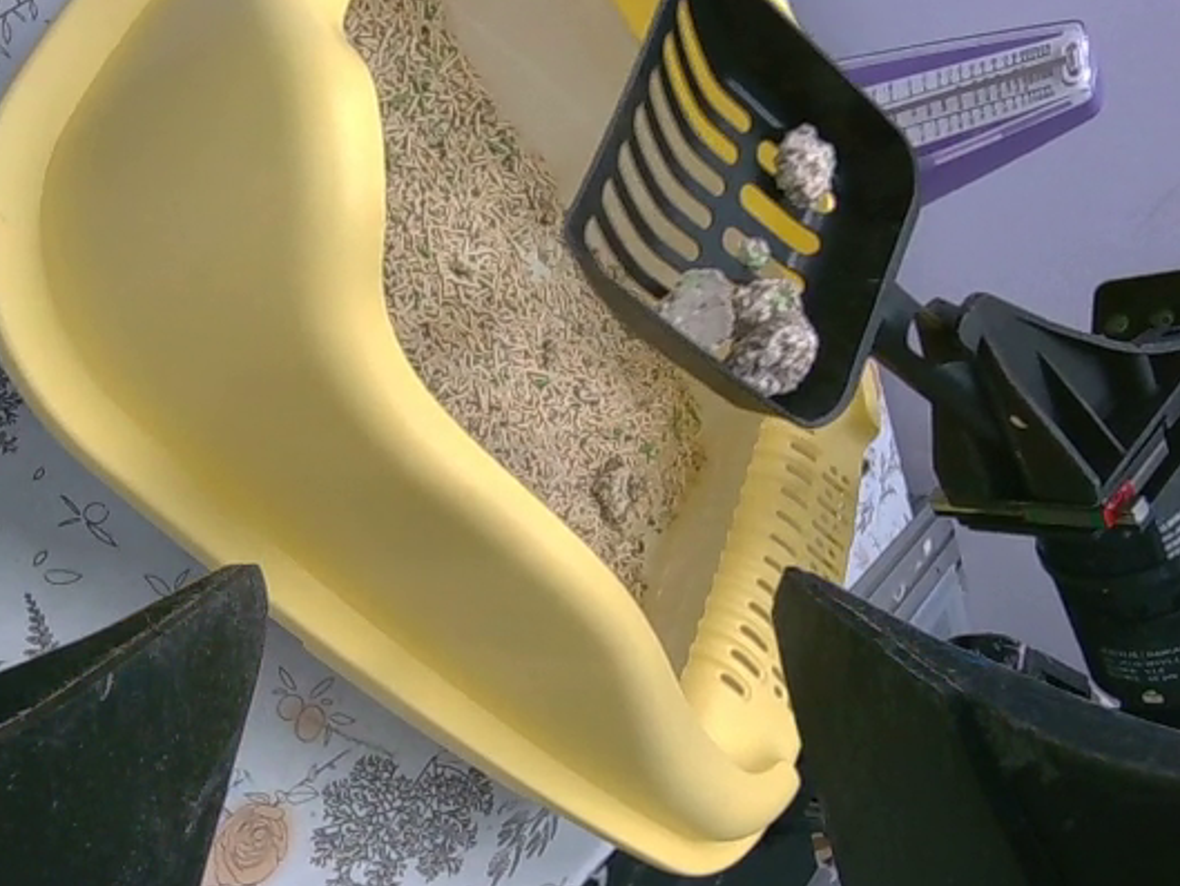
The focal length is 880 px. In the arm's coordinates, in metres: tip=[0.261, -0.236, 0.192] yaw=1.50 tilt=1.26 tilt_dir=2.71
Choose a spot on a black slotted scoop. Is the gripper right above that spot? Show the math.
Black slotted scoop: pixel (728, 74)
Spot straight below the gripper: (112, 624)
Gap right in the image ≈ 0.091 m
Gap up in the image ≈ 0.156 m
Image right, in the arm's axes = (cos(yaw), sin(yaw)) = (cos(1.50), sin(1.50)) = (0.071, 0.997)
Image up, in the arm's axes = (-sin(yaw), cos(yaw)) = (-0.997, 0.071)
Move = gap right × image right + gap up × image up = 0.091 × (0.071, 0.997) + 0.156 × (-0.997, 0.071) = (-0.149, 0.102) m
New position = tip + move = (0.261, -0.236) + (-0.149, 0.102) = (0.112, -0.134) m
Length of the move = √((-0.149)² + 0.102²) = 0.181 m
Lined up (within 0.02 m)? 0.181 ≥ 0.02, so no
